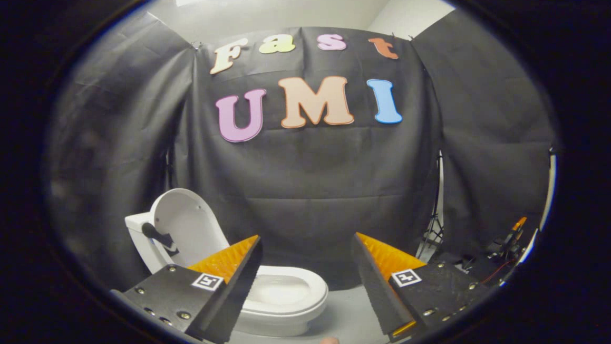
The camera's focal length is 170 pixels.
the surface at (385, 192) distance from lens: 30.2in
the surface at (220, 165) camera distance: 33.7in
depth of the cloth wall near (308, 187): 31.9in
